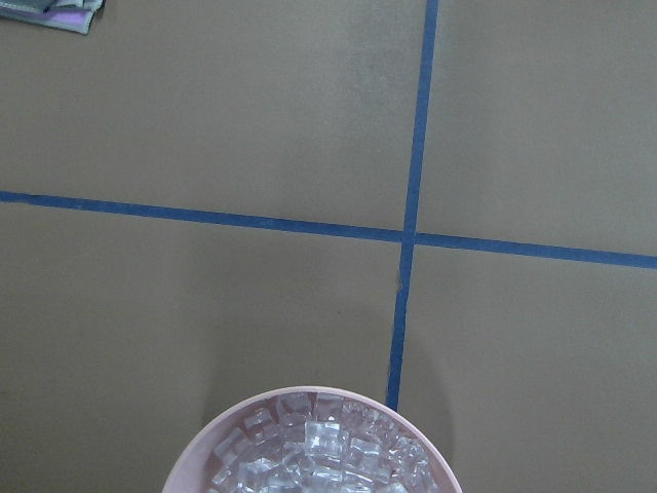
What's the distance to the point at (70, 405) from the camera position?
A) 0.234 metres
B) 0.406 metres
B
the depth at the point at (214, 107)?
A) 0.214 metres
B) 0.421 metres
C) 0.056 metres
D) 0.109 metres
B
Find the depth of the point at (215, 83).
A) 0.423 metres
B) 0.239 metres
A
